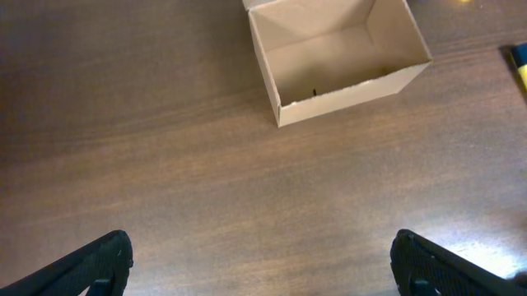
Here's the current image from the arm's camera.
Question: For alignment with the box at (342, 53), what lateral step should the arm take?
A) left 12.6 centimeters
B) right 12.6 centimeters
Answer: B

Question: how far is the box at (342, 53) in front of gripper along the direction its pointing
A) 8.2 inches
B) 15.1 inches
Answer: B

